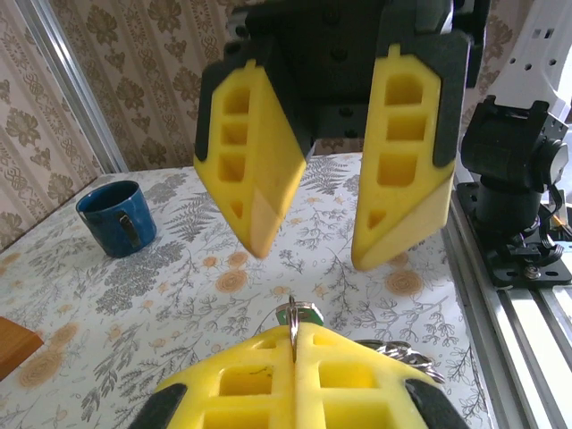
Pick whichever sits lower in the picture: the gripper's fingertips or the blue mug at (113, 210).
In the picture, the gripper's fingertips appear lower than the blue mug at (113, 210).
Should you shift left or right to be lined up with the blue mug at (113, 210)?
My answer: left.
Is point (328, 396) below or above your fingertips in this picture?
In the picture, point (328, 396) is below the fingertips.
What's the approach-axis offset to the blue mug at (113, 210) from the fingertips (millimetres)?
I'd say 352 millimetres.
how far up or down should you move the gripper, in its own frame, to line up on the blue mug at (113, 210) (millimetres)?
You'd move 126 millimetres down.
